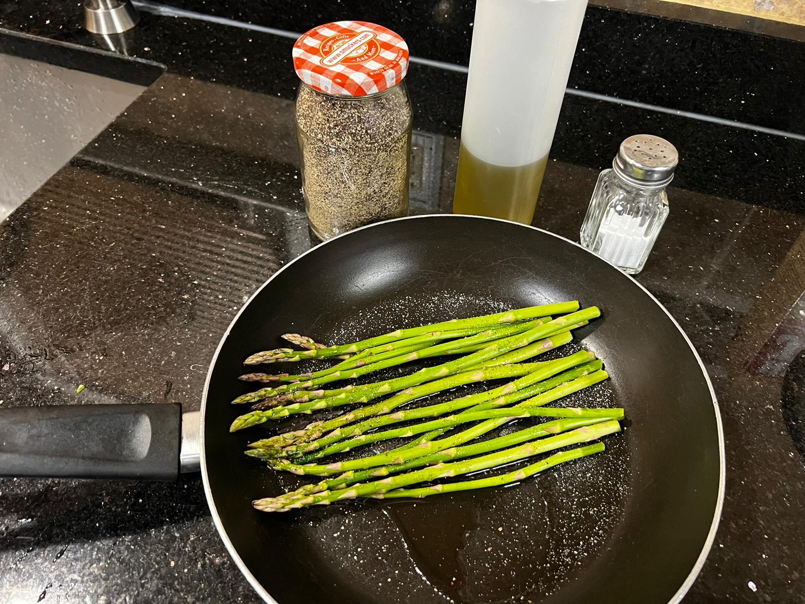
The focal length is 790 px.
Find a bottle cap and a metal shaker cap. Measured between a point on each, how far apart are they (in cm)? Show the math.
Bottle cap: pixel (350, 58), depth ≈ 43.4 cm
Metal shaker cap: pixel (646, 161), depth ≈ 45.6 cm
Gap across the image ≈ 17.8 cm
Depth gap = 45.6 - 43.4 = 2.2 cm
Straight-line distance = √(gap across the image² + depth gap²) = √(17.8² + 2.2²) = 17.9 cm
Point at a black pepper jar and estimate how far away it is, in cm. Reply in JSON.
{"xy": [352, 126], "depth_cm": 45.5}
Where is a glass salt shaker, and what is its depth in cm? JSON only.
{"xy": [631, 202], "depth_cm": 49.6}
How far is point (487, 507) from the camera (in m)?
0.421
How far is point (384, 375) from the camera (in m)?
0.470
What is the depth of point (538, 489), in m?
0.428
